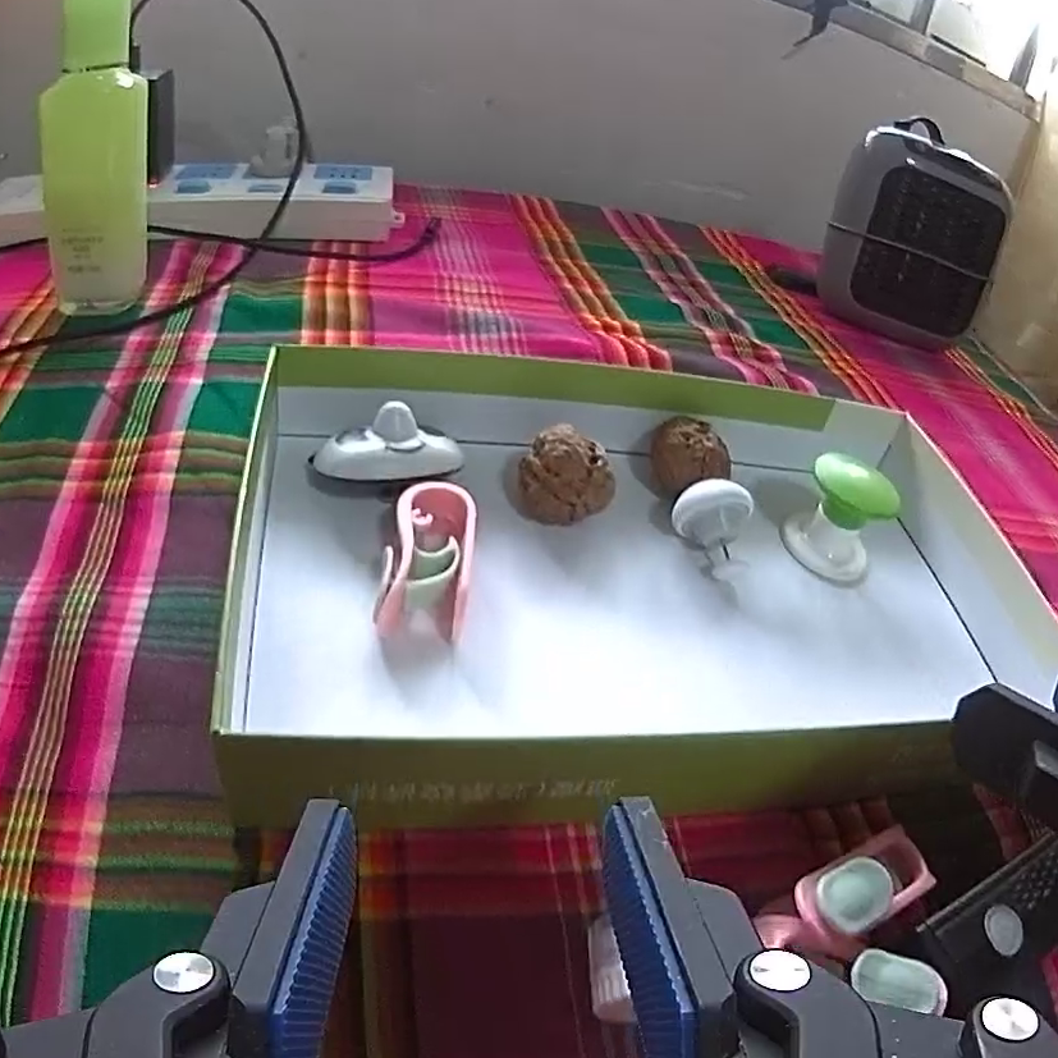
Which of the grey hook or the green bottle @ (95,149) leaves more empty space between itself and the bottom of the image?
=> The green bottle
A scanner reads this picture one horizontal line at a time, beginning with the bottom line. Which of the green bottle @ (95,149) or the green knob @ (850,507) does it reach first?
=> The green knob
If the gripper were lined up over the green knob @ (850,507) but meant to reach the pink clip, which way should it shift in the image, left or right?
=> Left
If the green bottle @ (95,149) tows the green knob @ (850,507) behind it, which way is the pair heading in the image, right or left?
=> Left
